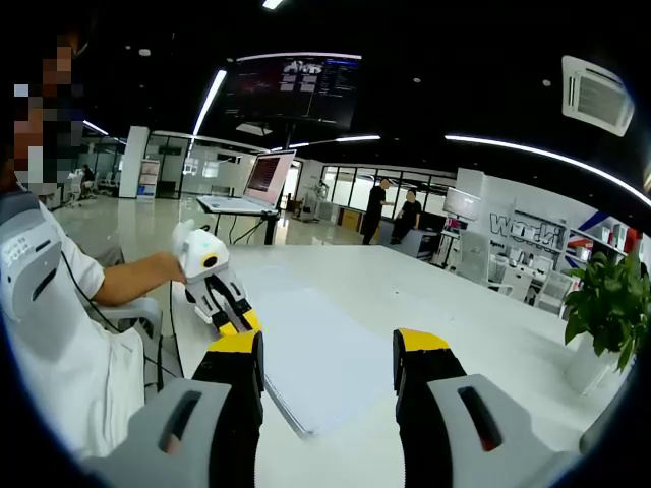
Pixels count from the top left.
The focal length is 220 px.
| measured distance the surface at x=457, y=210 to the white table at x=478, y=305 | 253 cm |
| the monitor at x=267, y=175 depth (from camera) | 87 cm |
| depth of the surface at x=277, y=342 | 32 cm |
| the surface at x=292, y=155 compared to the surface at x=457, y=210, nearer | the surface at x=292, y=155 |
| closer: the surface at x=360, y=181 or the surface at x=243, y=257 | the surface at x=243, y=257 |
| the white table at x=478, y=305 distance to camera | 63 cm |
